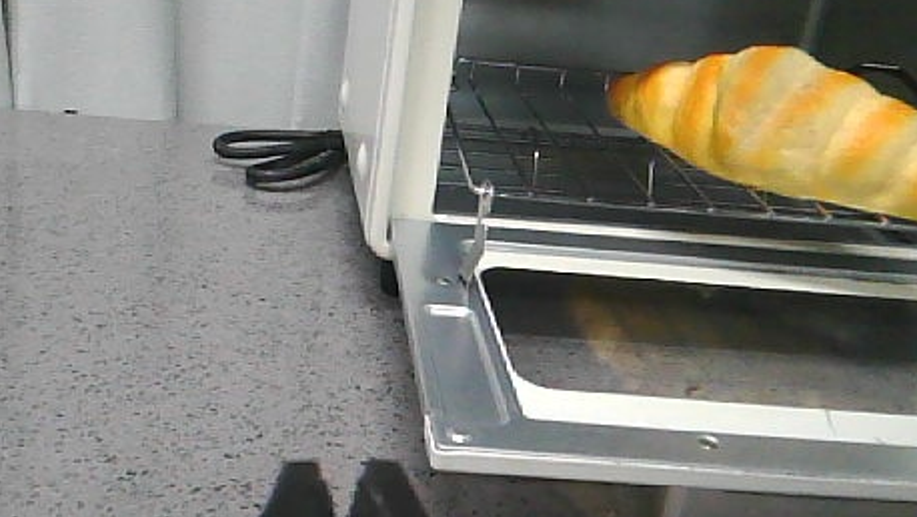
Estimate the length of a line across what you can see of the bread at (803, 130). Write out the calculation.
Real size ≈ 5.5 cm
Opposite edges: (787, 195), (820, 63)
Size in the image = √((820 - 787)² + (195 - 63)²) = 136 px
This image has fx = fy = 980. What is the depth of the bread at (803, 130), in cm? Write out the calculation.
Distance = focal length × real size / size in the image = 980 × 5.5 / 136 = 39.6 cm
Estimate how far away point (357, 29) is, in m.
0.501
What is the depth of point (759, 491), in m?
0.287
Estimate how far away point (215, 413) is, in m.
0.343
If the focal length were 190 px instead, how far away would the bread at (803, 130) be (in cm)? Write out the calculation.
Distance = focal length × real size / size in the image = 190 × 5.5 / 136 = 7.7 cm
